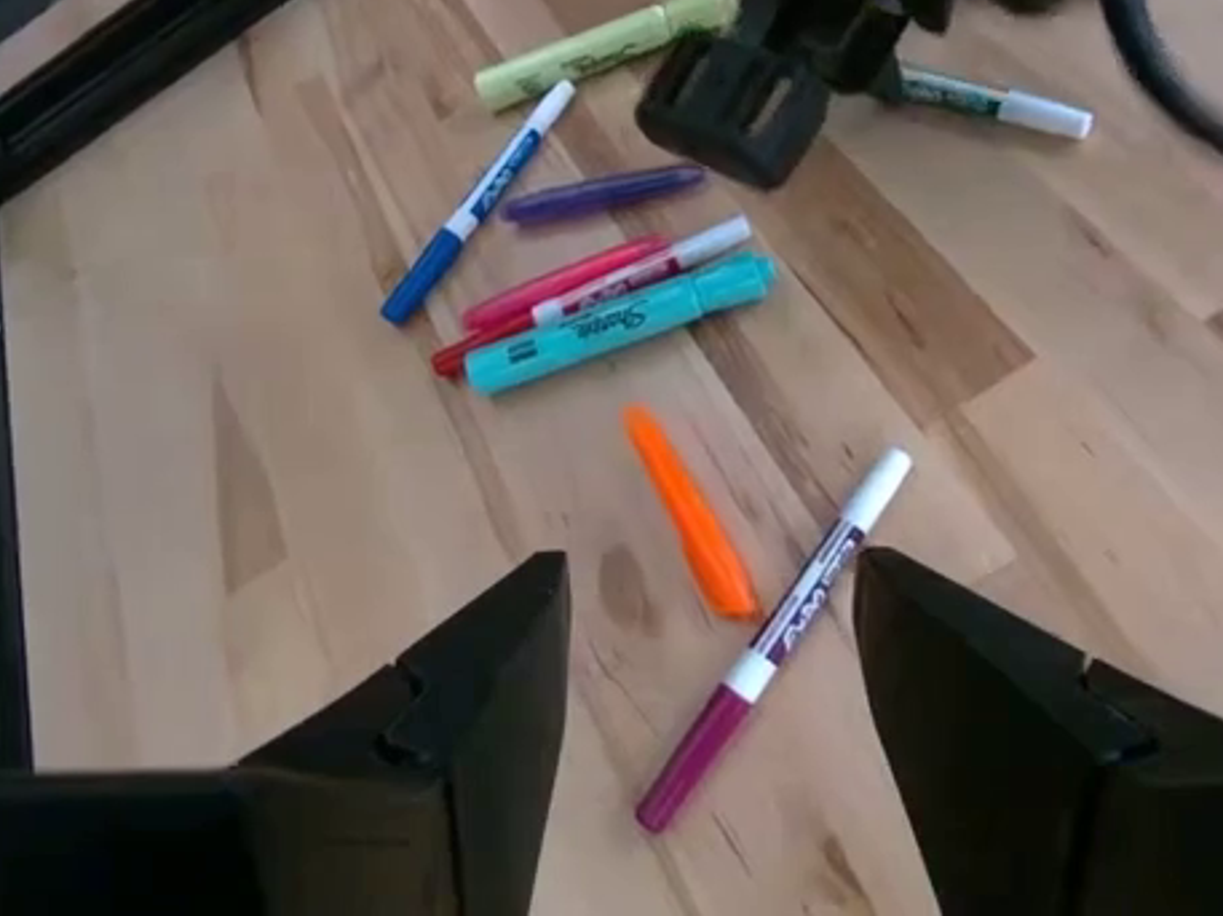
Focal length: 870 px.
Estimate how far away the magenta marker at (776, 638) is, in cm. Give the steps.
Real size ≈ 13.8 cm
Edge pixels: (646, 826), (906, 453)
Apparent size = sqrt((906 - 646)^2 + (826 - 453)^2) = 455 px
Distance = focal length * real size / apparent size = 870 * 13.8 / 455 = 26.4 cm
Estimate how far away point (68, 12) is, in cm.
61.6
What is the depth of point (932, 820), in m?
0.09
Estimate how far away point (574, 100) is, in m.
0.40
